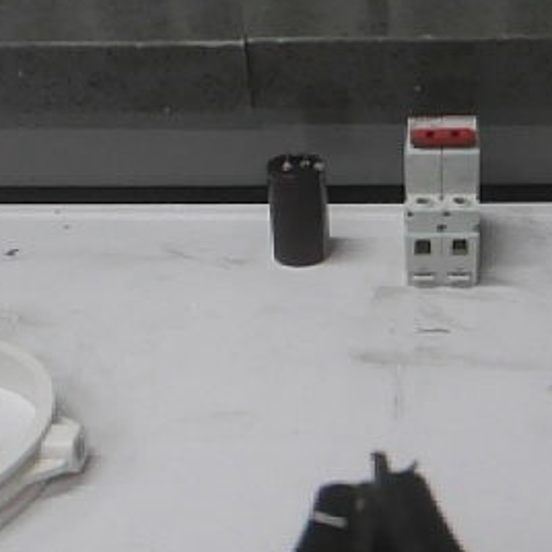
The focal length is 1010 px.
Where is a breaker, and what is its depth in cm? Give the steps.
Position in the image: (439, 143)
Opposite edges: (406, 201), (478, 201)
Span in the image = 478 − 406 = 72 px
Physical span ≈ 3.4 cm
Depth = focal length × physical span ÷ span in the image = 1010 × 3.4 ÷ 72 = 47.7 cm
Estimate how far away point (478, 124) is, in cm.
56.0
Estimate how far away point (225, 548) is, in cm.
35.0
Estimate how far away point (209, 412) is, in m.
0.417
